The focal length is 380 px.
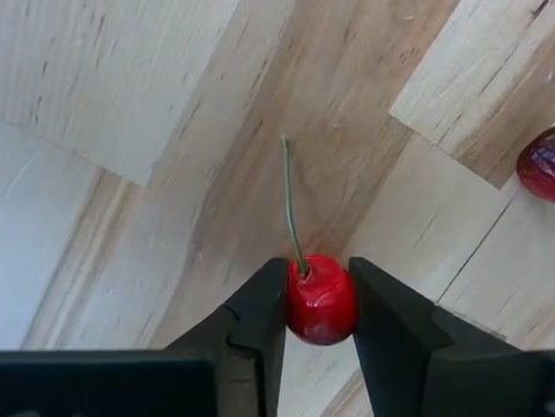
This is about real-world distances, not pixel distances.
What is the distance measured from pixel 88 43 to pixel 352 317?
0.285 feet

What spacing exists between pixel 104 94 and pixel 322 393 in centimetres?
11.3

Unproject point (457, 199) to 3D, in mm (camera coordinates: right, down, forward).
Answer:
(52, -2, 106)

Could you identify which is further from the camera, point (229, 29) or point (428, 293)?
point (428, 293)

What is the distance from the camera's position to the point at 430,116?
0.313 ft

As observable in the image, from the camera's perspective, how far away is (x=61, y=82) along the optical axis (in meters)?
0.08

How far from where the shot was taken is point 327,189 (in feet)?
0.33

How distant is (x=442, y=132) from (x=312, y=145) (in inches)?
1.38

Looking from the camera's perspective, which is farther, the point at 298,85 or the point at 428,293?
the point at 428,293

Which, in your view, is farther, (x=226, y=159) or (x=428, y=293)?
(x=428, y=293)

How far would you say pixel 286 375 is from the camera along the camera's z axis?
0.12 metres

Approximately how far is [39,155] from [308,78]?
65mm

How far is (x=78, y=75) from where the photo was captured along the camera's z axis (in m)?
0.08

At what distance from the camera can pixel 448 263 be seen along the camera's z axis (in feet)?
0.37

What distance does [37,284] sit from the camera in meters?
0.10

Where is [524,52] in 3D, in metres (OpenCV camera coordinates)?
(0.063, -0.039, 0.092)

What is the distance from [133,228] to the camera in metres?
0.10

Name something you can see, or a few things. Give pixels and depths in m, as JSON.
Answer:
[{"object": "red cherry", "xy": [320, 304], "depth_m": 0.090}]
